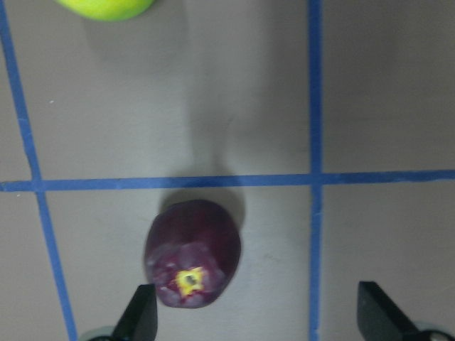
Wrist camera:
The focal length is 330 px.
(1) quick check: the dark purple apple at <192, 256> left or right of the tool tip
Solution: Left, no doubt.
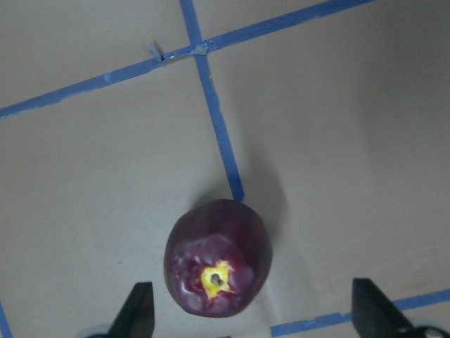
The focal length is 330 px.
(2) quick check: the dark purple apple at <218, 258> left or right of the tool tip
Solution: Left, no doubt.
